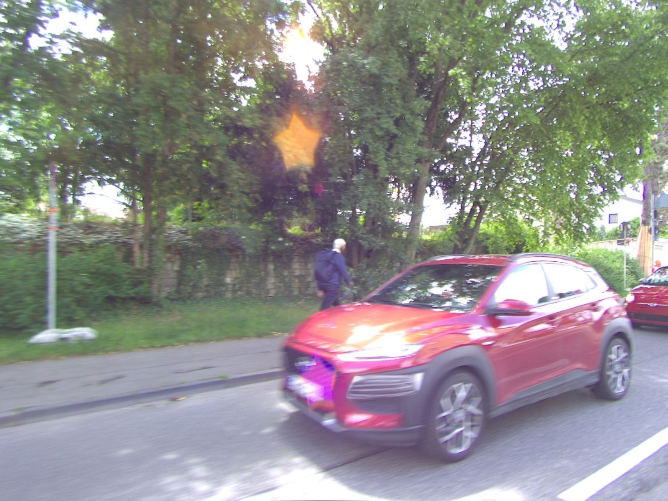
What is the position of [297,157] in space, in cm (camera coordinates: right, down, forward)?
(-80, -194, 893)

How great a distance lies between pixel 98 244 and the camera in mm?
8457

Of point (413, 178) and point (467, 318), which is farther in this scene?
point (413, 178)

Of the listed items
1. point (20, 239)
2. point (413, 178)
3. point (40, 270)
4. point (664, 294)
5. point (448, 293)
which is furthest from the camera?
point (413, 178)

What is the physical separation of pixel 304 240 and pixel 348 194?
346 centimetres

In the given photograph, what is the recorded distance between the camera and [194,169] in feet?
28.9

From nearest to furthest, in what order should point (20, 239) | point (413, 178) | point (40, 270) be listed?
1. point (40, 270)
2. point (20, 239)
3. point (413, 178)

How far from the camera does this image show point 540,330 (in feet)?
12.4

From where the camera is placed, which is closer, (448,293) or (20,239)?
(448,293)

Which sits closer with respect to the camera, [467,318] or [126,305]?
[467,318]

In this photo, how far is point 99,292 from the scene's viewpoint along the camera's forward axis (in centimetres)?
810

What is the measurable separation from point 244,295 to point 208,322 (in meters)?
3.77

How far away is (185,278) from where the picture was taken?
34.6ft

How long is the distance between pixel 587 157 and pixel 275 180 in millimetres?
11347

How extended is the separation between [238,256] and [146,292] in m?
3.01

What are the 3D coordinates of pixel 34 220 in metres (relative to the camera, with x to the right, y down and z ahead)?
(-6.65, -0.63, 8.95)

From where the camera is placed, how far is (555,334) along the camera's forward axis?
391cm

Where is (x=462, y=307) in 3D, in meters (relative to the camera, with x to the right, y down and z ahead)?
(1.08, 0.46, 3.49)

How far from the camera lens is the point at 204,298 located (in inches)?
398

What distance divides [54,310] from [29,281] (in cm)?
63

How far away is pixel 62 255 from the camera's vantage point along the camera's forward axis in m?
8.02

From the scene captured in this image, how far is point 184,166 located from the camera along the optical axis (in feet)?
27.3

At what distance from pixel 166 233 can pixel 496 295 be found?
9.08 metres
